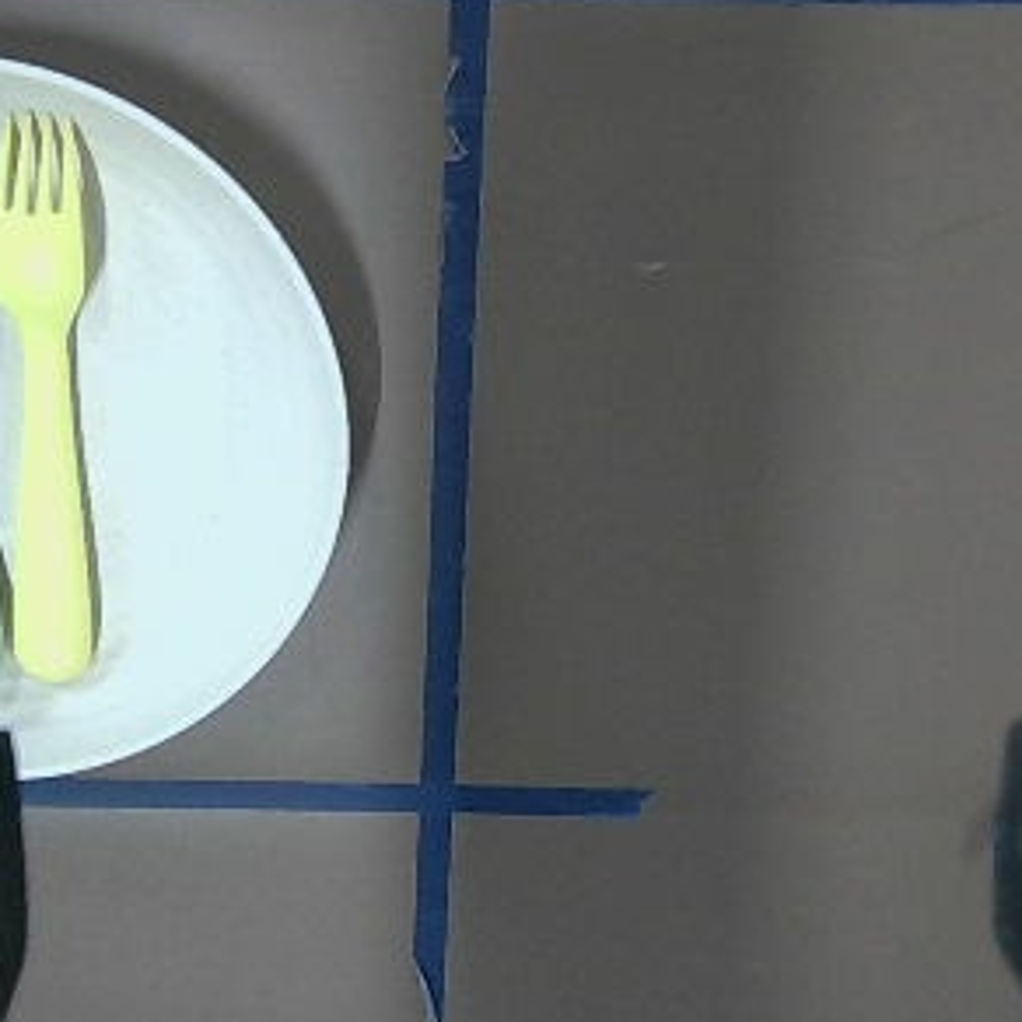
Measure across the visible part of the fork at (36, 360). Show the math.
True size ≈ 15.6 cm
Edges: (32, 113), (43, 676)
Size in the image = √((43 - 32)² + (676 - 113)²) = 563 px
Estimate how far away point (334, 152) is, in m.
0.42
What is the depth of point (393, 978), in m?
0.50
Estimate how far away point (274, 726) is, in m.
0.48
